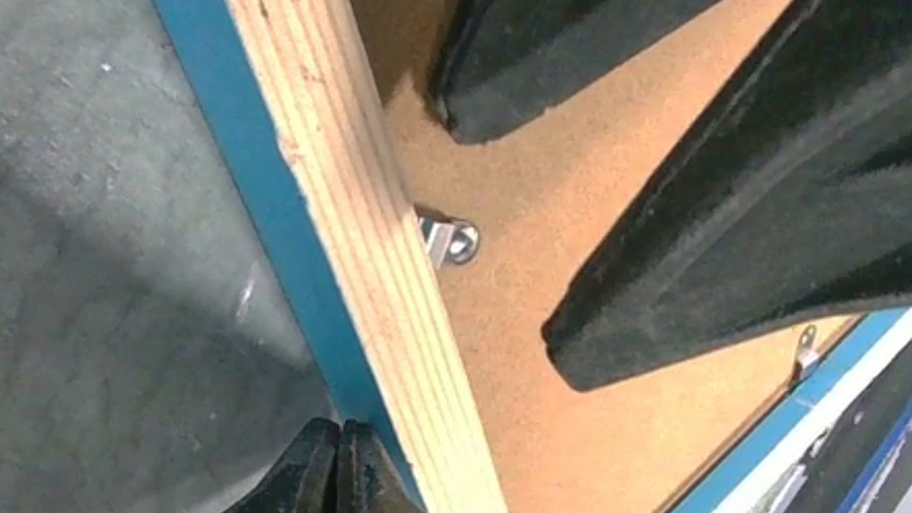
What's the approach-axis offset to the brown backing board near [600, 454] from the fingertips (inches)?
1.0 inches ahead.
Is the brown backing board near [600, 454] on the left or right of the gripper as seen in the photo?
Right, I think.
